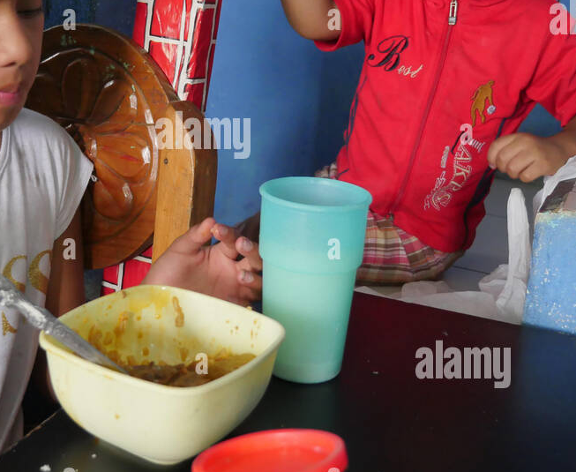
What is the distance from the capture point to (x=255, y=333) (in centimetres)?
76

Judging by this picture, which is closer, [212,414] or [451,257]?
[212,414]

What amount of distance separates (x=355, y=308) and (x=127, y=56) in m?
0.45

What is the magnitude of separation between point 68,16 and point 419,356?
89 centimetres

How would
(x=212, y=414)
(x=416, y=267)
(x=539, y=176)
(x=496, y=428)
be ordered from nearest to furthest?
(x=212, y=414) < (x=496, y=428) < (x=539, y=176) < (x=416, y=267)

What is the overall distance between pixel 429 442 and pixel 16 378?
0.63 meters

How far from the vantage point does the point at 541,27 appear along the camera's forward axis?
186 centimetres

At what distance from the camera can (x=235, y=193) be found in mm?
2809

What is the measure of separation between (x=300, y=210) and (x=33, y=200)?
1.57 feet

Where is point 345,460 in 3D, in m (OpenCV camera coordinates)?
(0.03, 0.13, 0.48)

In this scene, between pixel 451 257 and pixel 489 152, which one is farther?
pixel 451 257

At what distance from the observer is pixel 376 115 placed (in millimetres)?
1922

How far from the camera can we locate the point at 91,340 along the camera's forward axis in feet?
2.51

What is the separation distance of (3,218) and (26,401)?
295 mm

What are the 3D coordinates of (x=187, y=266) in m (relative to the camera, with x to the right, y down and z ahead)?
(-0.12, 0.04, 0.96)

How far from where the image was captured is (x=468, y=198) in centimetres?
194

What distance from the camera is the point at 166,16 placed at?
1186 millimetres

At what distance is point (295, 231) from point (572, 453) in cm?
31

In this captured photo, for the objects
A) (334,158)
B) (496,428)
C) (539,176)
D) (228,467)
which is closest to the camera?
(228,467)

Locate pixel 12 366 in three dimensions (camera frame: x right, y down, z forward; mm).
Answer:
(-388, 184, 1118)

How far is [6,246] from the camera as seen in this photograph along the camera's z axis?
3.53 feet

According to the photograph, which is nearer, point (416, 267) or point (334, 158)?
point (416, 267)

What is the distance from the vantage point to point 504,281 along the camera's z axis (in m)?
1.52
